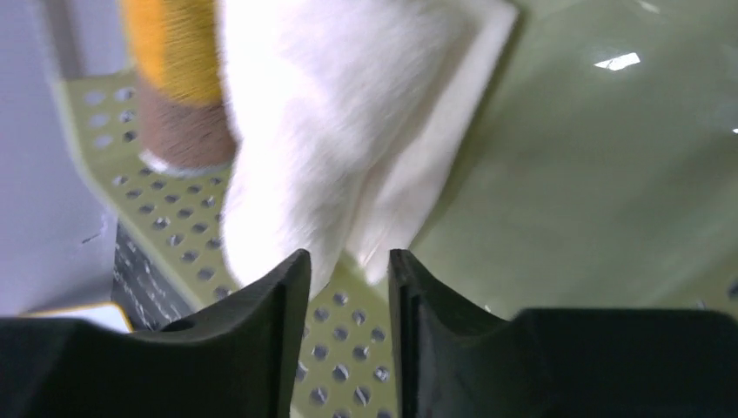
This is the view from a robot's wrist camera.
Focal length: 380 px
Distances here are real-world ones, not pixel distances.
The estimated distance from point <513, 396> to point <112, 241> is 26.9 inches.
Looking through the camera, point <513, 396> is about 1.5 inches away.
The estimated depth of point <112, 241> from the camera is 22.9 inches.
The scene depth at point <133, 297> is 24.7 inches.
